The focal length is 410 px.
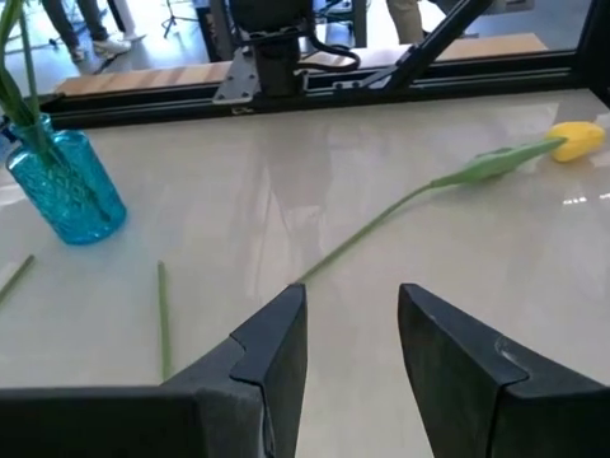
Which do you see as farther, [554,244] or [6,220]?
[6,220]

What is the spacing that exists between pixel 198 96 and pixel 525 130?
39.9cm

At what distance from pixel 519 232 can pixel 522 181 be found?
68 mm

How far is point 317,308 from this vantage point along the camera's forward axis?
0.956 ft

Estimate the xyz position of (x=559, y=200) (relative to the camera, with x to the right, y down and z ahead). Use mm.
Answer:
(214, -24, 339)

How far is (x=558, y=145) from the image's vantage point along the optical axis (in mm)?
340

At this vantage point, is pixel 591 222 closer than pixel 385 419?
No

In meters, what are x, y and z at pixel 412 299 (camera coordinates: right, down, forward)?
(0.024, 0.016, 0.093)

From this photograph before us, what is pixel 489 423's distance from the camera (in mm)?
60

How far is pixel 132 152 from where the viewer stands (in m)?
0.48

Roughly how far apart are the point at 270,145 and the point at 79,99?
311mm

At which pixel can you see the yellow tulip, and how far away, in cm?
[575,140], 35.1 cm

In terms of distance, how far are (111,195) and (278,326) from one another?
0.35 metres

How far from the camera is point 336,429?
23.0 centimetres

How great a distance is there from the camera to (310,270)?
316 millimetres

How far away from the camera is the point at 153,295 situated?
321 mm

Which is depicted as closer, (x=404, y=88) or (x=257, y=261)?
(x=257, y=261)

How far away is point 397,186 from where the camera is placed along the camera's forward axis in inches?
14.91
